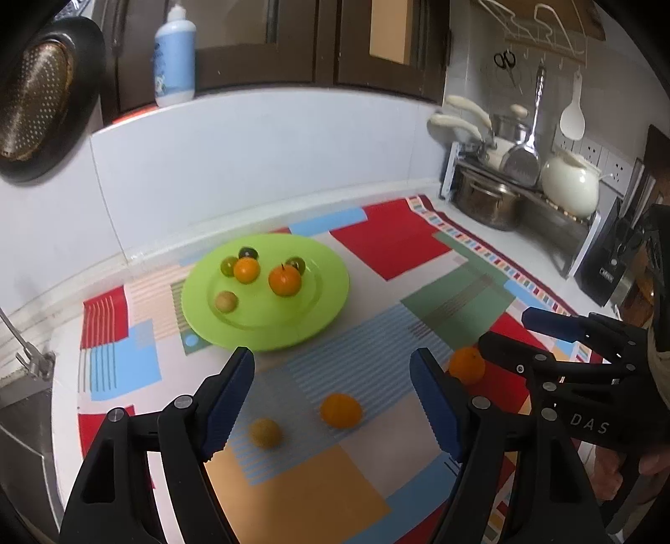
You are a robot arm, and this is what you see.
**Tell me the distance from the viewpoint to the surface at (232,283). Round it. Reply in plain English.**
33 cm from the camera.

**Quick one: depth of the surface at (357,367)? Round it. Reply in plain English.**
Somewhere near 25 cm.

**Tell me if the surface at (380,389) is nearer to the camera than 10 cm. Reply YES or NO.**
NO

